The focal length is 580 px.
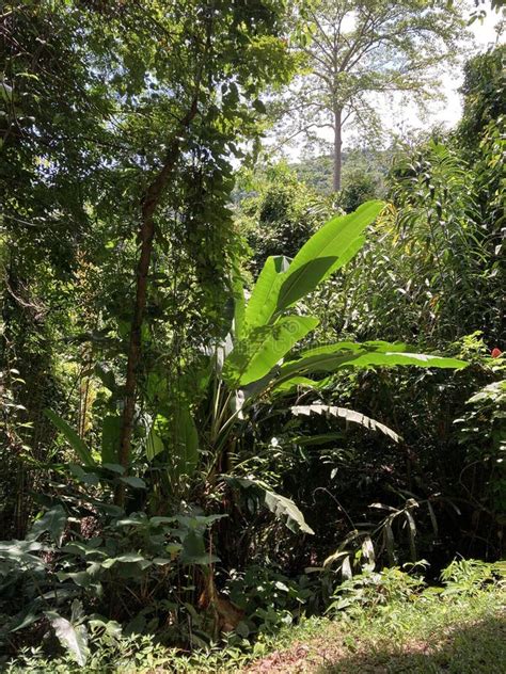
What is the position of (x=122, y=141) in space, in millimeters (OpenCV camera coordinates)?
(-777, -1163, 3434)

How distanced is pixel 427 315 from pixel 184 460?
95.4 inches

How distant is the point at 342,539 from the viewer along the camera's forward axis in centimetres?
452

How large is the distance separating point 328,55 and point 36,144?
19.9 m

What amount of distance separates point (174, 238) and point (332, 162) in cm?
2229

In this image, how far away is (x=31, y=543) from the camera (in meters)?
2.60

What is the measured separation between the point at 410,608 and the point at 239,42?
3070mm

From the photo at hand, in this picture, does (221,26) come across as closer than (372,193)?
Yes

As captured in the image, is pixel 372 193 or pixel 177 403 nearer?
pixel 177 403

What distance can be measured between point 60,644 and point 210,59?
298 cm

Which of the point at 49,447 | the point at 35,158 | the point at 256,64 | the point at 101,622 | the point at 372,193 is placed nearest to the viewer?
the point at 101,622

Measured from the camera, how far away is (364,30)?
66.2 ft

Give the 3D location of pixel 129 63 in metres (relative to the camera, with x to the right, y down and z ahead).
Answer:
(-0.75, -1.67, 3.52)

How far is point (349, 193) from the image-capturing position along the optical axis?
1258 centimetres

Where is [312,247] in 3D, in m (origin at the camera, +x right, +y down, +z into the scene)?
(0.42, -0.63, 4.08)

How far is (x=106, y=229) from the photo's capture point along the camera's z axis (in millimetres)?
3449

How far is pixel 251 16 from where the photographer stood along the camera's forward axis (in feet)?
9.89

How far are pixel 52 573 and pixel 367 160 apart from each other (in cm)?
2260

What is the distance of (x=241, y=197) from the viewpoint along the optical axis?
10.7m

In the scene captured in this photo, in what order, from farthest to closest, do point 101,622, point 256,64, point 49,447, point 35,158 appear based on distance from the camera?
1. point 49,447
2. point 35,158
3. point 256,64
4. point 101,622

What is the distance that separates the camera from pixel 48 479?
411 centimetres

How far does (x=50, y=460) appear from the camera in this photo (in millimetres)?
4586

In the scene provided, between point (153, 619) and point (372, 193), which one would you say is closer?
point (153, 619)
